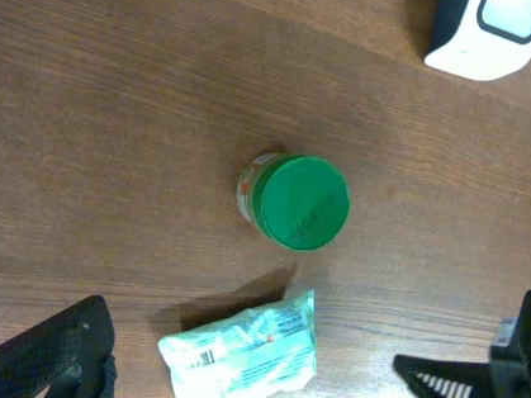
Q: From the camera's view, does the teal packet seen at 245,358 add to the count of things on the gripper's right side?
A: no
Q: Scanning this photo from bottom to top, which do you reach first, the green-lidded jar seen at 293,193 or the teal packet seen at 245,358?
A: the teal packet
